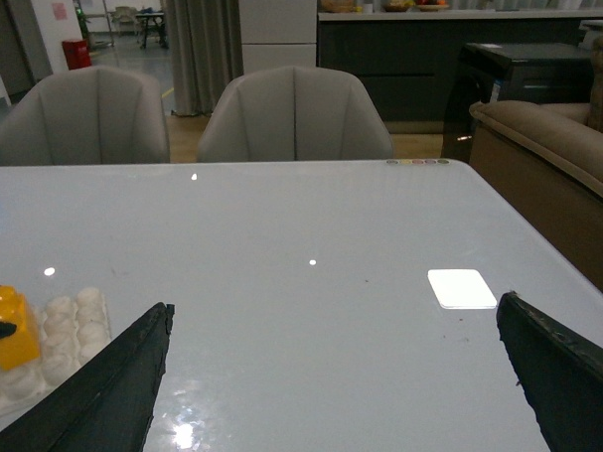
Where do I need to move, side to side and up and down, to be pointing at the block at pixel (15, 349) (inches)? Left by 10.1 in, then down by 8.5 in
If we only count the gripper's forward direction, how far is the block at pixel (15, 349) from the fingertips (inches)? 6.9 in
